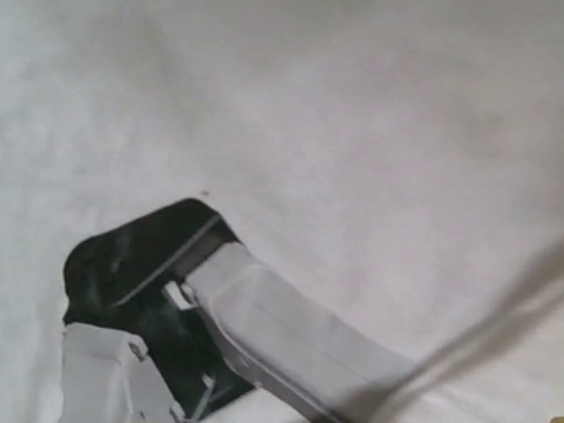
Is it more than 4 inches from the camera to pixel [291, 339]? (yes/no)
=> Yes
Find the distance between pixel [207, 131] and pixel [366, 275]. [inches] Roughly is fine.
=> About 2 inches
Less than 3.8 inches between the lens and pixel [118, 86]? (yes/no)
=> No
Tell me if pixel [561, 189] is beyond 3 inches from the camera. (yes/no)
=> Yes
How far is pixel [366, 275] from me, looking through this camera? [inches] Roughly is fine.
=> About 6 inches
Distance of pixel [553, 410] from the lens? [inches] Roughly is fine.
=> About 5 inches
